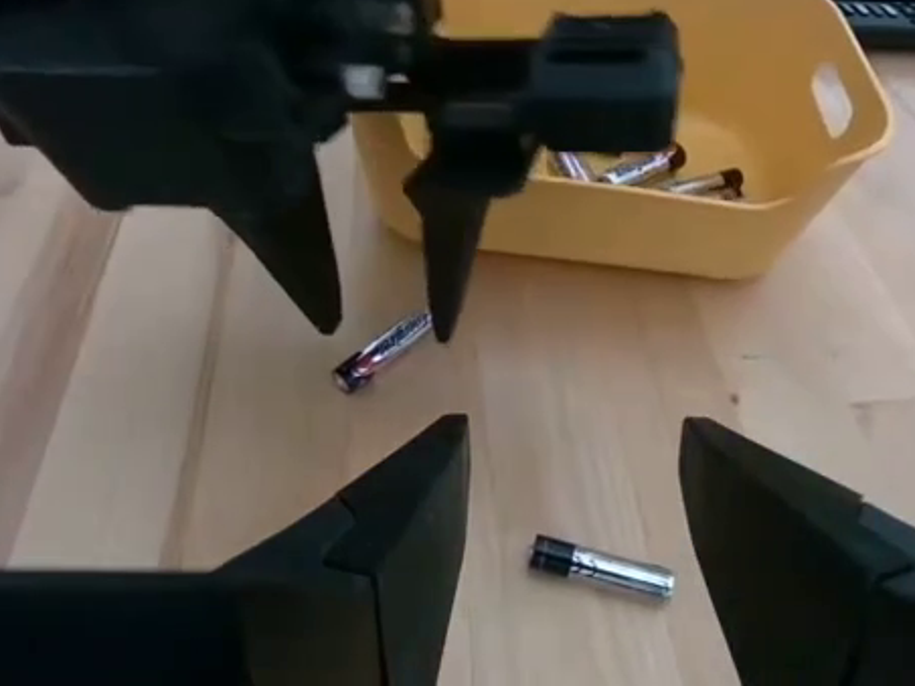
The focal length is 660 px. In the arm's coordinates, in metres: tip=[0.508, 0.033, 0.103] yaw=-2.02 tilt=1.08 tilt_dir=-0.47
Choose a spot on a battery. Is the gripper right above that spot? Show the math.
Battery: at (561, 557)
Going straight down, the gripper lands at: (537, 629)
Error right in the picture ≈ 0.006 m
Error up in the picture ≈ 0.020 m
Picture right, in the arm's axes = (cos(yaw), sin(yaw)) = (cos(-2.02), sin(-2.02)) = (-0.434, -0.901)
Picture up, in the arm's axes = (-sin(yaw), cos(yaw)) = (0.901, -0.434)
Move = error right × picture right + error up × picture up = 0.006 × (-0.434, -0.901) + 0.020 × (0.901, -0.434) = (0.015, -0.014) m
New position = tip + move = (0.508, 0.033) + (0.015, -0.014) = (0.523, 0.019) m
Length of the move = √(0.015² + (-0.014)²) = 0.021 m
Lined up (within 0.02 m)? 0.021 ≥ 0.02, so no
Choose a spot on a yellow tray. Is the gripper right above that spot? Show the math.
Yellow tray: at (786, 118)
Going straight down, the gripper lands at: (537, 629)
Error right in the picture ≈ 0.111 m
Error up in the picture ≈ 0.209 m
Picture right, in the arm's axes = (cos(yaw), sin(yaw)) = (cos(-2.02), sin(-2.02)) = (-0.434, -0.901)
Picture up, in the arm's axes = (-sin(yaw), cos(yaw)) = (0.901, -0.434)
Move = error right × picture right + error up × picture up = 0.111 × (-0.434, -0.901) + 0.209 × (0.901, -0.434) = (0.140, -0.191) m
New position = tip + move = (0.508, 0.033) + (0.140, -0.191) = (0.648, -0.158) m
Length of the move = √(0.140² + (-0.191)²) = 0.237 m
Lined up (within 0.02 m)? 0.237 ≥ 0.02, so no
